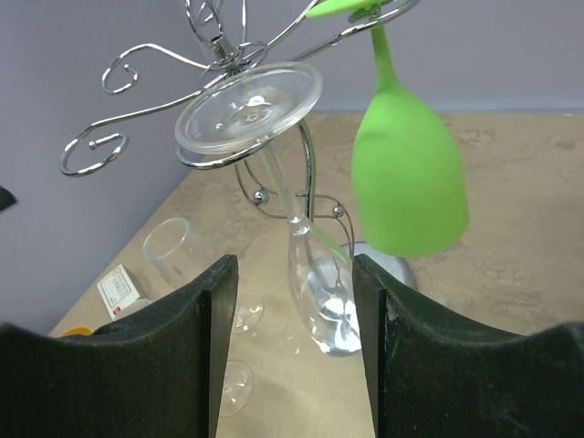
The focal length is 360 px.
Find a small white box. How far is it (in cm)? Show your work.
Location: (119, 291)
Edge pixels: (102, 299), (132, 282)
Apparent span = sqrt((132 - 102)**2 + (299 - 282)**2) = 34 px
Actual span ~ 6.0 cm
Distance = focal length * actual span / apparent span = 360 * 6.0 / 34 = 63.5 cm
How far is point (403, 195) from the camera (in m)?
0.236
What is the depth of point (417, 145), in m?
0.224
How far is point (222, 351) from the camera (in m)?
0.117
